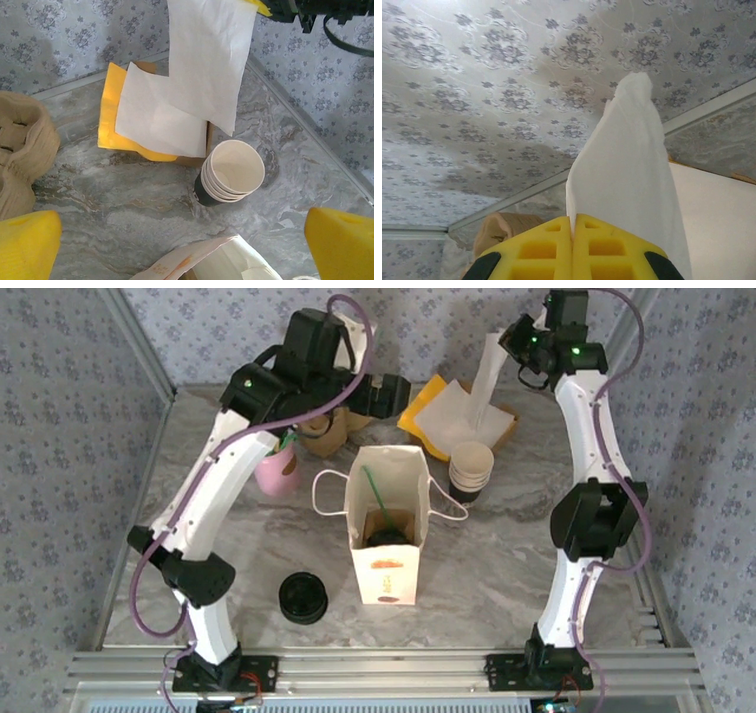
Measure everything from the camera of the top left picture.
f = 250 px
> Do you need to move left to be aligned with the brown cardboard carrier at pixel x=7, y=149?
Yes
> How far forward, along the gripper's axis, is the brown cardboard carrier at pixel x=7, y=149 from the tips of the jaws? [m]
0.243 meters
